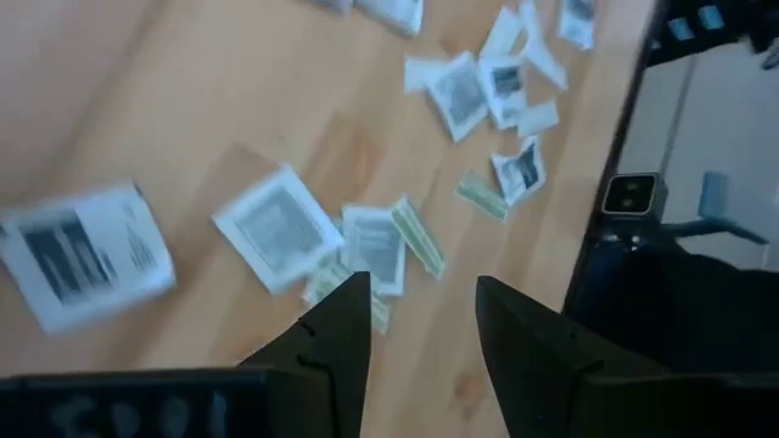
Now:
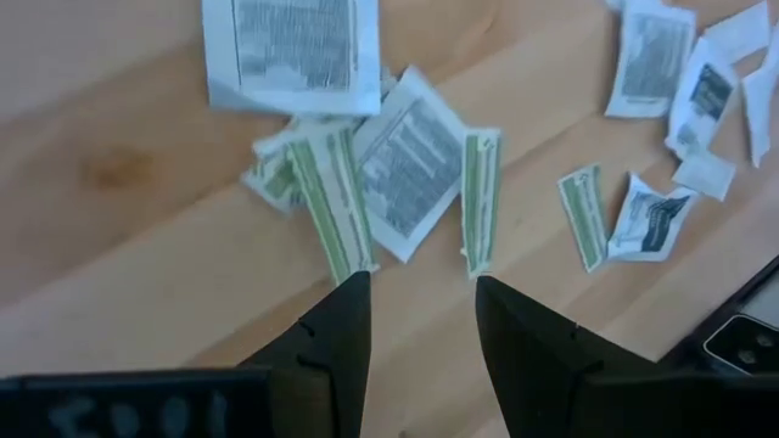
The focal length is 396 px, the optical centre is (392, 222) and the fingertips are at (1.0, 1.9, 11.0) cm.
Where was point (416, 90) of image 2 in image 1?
[353, 213]
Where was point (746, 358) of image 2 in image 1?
[627, 203]
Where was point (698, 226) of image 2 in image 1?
[553, 148]
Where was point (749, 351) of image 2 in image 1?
[627, 198]
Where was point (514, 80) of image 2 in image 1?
[395, 168]
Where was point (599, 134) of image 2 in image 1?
[458, 153]
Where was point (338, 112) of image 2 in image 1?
[326, 254]
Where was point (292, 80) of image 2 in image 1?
[298, 257]
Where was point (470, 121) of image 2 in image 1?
[387, 204]
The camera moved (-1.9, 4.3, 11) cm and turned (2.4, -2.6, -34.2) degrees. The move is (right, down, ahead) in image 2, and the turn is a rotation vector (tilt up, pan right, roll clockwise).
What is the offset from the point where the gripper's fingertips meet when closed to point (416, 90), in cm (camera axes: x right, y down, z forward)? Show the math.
In image 1: (353, 213)
Lens distortion: small
Without the rotation = (353, 213) rotated by (-2.4, 2.6, 34.2) degrees = (377, 214)
Disparity in y = 214 - 90 = 124 px
Pixels from centre = 214 - 222 = -8 px
Depth = (focal length * move down - pixels from centre * move ahead) / disparity = (396 * 4.3 - (-8) * 11) / 124 = (1702.8 - (-88)) / 124 = 1790.8 / 124 = 14.4 cm
Right of the camera = (x - centre x) * depth / focal length = (416 - 392) * 14.4 / 396 = 0.9 cm
Down from the camera = (y - centre y) * depth / focal length = (90 - 222) * 14.4 / 396 = -4.8 cm
From the fingertips = (right, down, depth) - fingertips = (0.9, -4.8, 14.4) - (1.0, 1.9, 11.0) = (-0.1, -6.7, 3.4) cm
If I closed now, would that point be between the fingertips? no
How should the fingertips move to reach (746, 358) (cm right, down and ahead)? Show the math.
In image 1: (627, 203)
Lens distortion: small
Without the rotation = (627, 203) rotated by (-2.4, 2.6, 34.2) degrees = (616, 364)
Disparity in x = 616 - 746 = -130 px
Pixels from centre = 616 - 392 = 224 px
Depth = (focal length * move right - pixels from centre * move ahead) / disparity = (396 * (-1.9) - 224 * 11) / (-130) = (-752.4 - 2464) / (-130) = -3216.4 / (-130) = 24.7 cm
Right of the camera: about 22.4 cm
Down from the camera: about 8.6 cm
From the fingertips = (right, down, depth) - fingertips = (22.4, 8.6, 24.7) - (1.0, 1.9, 11.0) = (21.4, 6.7, 13.7) cm
If I closed now, would that point be between the fingertips? no
